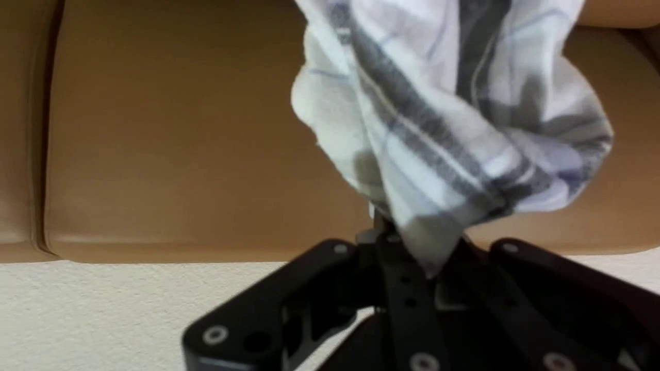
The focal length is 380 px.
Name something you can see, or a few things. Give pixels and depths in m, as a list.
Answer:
- couch (181, 145): 0.588 m

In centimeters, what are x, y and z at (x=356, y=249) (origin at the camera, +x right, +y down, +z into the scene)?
(0.8, 2.1, 12.5)

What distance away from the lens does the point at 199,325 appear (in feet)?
0.29

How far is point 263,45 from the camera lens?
2.083ft

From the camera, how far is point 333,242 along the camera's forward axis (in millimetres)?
122

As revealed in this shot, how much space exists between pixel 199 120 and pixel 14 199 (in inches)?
11.32

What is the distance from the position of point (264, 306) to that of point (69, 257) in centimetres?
64.8

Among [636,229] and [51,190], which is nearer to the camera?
[51,190]

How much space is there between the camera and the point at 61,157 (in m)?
0.57

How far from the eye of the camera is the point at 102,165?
1.893 ft

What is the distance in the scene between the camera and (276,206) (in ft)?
1.95

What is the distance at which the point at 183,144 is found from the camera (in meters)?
0.59

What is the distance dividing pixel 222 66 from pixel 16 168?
335 mm

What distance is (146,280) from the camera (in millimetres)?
724

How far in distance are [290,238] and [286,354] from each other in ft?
1.66

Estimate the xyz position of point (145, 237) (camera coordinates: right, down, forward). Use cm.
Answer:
(-28.8, 7.8, 58.3)

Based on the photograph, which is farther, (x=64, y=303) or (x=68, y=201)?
(x=64, y=303)
